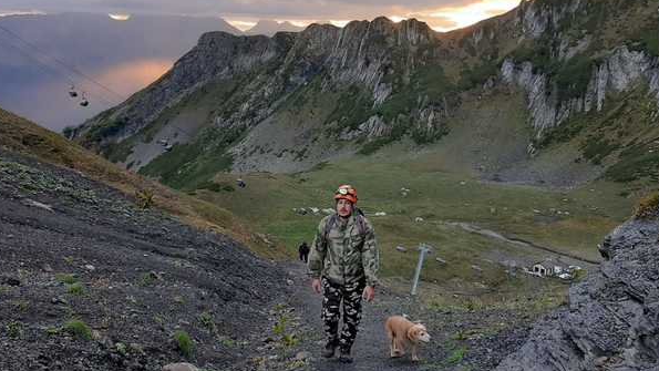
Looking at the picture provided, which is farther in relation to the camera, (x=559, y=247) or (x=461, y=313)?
(x=559, y=247)

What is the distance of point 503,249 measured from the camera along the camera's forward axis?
72717mm

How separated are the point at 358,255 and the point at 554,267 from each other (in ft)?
192

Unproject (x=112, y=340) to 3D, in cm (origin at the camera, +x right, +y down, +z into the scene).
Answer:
(-534, 382, 1399)

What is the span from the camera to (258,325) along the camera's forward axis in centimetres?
2138

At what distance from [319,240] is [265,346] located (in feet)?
22.9

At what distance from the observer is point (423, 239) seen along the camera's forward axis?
7101 centimetres

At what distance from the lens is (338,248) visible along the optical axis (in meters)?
12.3

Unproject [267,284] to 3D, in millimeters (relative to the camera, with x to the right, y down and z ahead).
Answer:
(-3301, 5245, 30174)

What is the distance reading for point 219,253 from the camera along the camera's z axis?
31225 mm

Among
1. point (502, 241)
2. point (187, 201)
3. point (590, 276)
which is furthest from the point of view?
point (502, 241)

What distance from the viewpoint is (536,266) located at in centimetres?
6429

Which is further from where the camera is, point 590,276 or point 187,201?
point 187,201

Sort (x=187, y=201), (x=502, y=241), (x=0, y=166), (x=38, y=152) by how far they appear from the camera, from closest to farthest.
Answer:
(x=0, y=166) → (x=38, y=152) → (x=187, y=201) → (x=502, y=241)

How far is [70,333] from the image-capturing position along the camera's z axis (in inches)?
524

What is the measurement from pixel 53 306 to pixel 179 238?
649 inches

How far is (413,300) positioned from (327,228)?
1658 centimetres

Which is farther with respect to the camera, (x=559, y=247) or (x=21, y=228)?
(x=559, y=247)

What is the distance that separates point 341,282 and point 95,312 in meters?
7.27

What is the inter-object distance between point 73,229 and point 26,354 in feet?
46.6

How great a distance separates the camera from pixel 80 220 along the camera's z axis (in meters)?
27.3

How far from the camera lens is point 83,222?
27.3 m

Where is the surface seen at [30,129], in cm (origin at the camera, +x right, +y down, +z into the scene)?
(-2602, -491, 4909)
